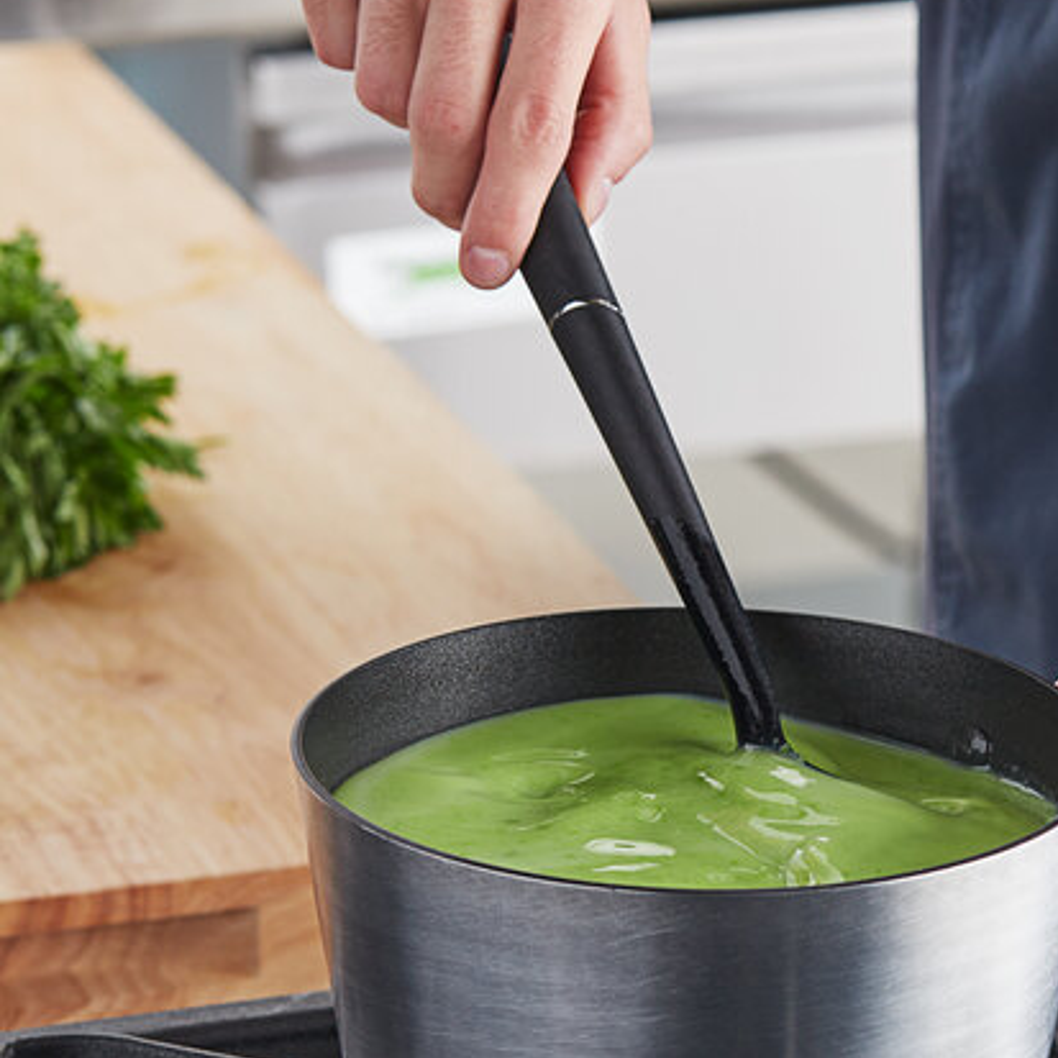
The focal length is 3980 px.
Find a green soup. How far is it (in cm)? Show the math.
Position in the image: (685, 797)
Opposite edges: (341, 787), (1054, 813)
Span in the image = sqrt((1054 - 341)**2 + (813 - 787)**2) = 713 px
Actual span ~ 17.9 cm
Distance from the camera = focal length * actual span / span in the image = 3980 * 17.9 / 713 = 99.9 cm
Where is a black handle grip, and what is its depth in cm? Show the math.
Position in the image: (646, 449)
Opposite edges: (549, 198), (774, 746)
Span in the image = sqrt((774 - 549)**2 + (746 - 198)**2) = 592 px
Actual span ~ 15.7 cm
Distance from the camera = focal length * actual span / span in the image = 3980 * 15.7 / 592 = 105.6 cm
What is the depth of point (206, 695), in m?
1.56
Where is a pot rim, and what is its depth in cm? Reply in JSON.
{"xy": [705, 892], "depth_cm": 87.5}
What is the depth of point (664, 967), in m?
0.88
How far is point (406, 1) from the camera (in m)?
1.24
